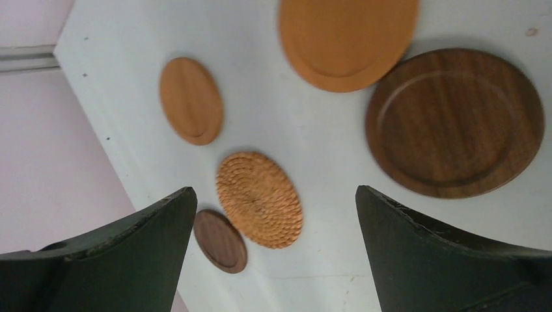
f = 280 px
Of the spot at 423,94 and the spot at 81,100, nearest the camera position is the spot at 423,94.
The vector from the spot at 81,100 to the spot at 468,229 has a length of 0.53 m.
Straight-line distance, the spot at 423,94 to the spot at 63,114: 0.54 m.
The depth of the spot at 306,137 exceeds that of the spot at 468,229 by 0.05 m.
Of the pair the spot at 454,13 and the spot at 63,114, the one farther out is the spot at 63,114.
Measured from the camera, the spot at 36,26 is 0.37 m away.
